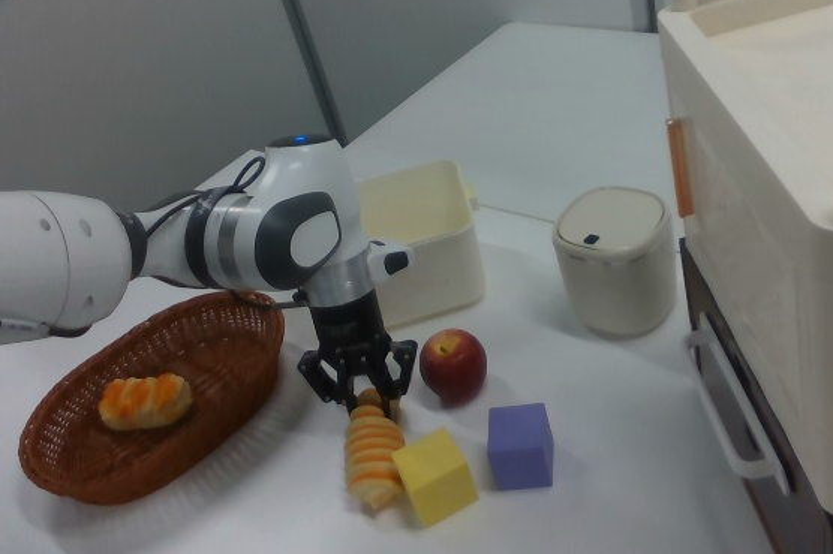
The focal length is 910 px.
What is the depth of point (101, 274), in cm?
66.4
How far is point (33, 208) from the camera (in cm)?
63.9
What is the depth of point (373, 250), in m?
0.984
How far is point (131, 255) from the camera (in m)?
0.701
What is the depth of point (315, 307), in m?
0.994
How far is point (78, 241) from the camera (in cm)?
64.9
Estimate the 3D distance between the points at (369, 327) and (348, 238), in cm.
10.7
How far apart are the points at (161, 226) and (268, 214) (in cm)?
11.5
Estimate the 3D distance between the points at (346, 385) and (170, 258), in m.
0.261
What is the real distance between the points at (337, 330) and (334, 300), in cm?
4.0
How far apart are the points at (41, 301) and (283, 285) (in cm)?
26.8
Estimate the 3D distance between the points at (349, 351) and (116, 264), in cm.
38.4
